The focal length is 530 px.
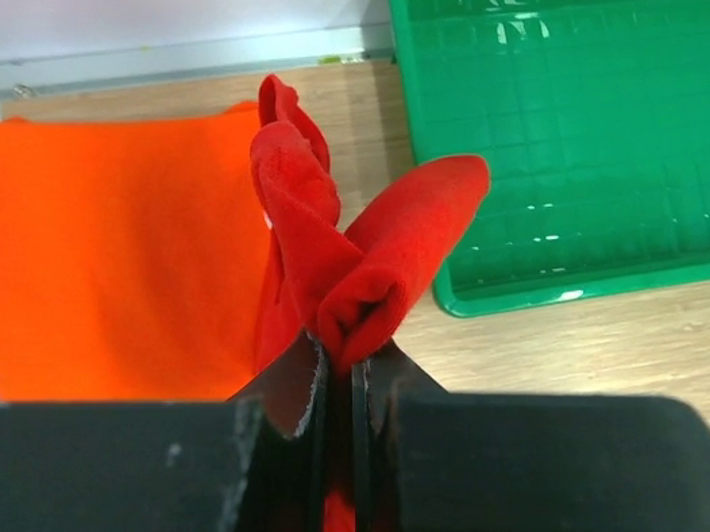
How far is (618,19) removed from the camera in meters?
0.42

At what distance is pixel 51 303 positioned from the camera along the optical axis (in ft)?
1.19

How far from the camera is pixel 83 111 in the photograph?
394 mm

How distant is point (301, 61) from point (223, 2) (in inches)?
2.94

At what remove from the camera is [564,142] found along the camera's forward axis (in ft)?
1.36

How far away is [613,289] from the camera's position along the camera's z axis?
0.35 m

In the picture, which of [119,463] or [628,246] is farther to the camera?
[628,246]

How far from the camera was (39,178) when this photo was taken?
37.0cm

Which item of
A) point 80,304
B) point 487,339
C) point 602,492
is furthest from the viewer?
point 487,339

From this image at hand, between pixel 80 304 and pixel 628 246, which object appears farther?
pixel 628 246

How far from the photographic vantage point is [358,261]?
113 mm

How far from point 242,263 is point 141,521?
1.148 feet

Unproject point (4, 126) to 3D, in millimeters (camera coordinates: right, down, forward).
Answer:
(-250, -100, 372)

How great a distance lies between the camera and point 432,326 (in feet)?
1.32

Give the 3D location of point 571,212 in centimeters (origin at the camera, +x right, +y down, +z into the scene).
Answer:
(16.9, -4.2, 41.0)

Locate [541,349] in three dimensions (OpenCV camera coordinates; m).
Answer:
(0.143, 0.063, 0.405)

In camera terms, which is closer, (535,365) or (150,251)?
(150,251)

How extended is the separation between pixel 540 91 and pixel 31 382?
1.406ft

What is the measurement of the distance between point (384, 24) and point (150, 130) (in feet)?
0.67

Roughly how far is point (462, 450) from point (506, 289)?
0.34 metres

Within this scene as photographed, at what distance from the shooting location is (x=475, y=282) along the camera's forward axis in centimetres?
40.0

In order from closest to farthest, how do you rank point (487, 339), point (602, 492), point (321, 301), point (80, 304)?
point (602, 492) → point (321, 301) → point (80, 304) → point (487, 339)

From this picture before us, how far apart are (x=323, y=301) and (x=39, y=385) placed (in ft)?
1.09
